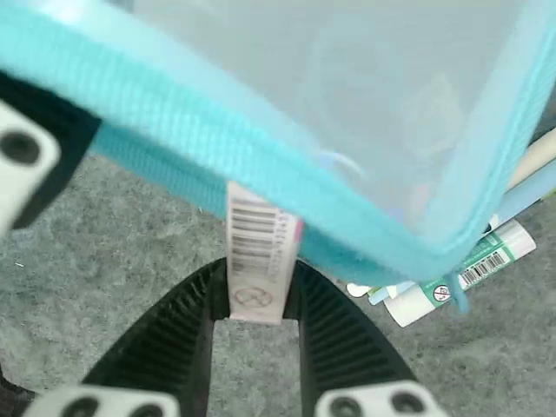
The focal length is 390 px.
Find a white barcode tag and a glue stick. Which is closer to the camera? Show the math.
White barcode tag: at (254, 239), depth: about 10.1 cm
Glue stick: at (473, 270), depth: about 20.6 cm
Comparison: 10.1 < 20.6
Answer: white barcode tag
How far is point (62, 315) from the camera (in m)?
0.236
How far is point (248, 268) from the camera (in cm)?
11.1
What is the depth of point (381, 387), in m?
0.078
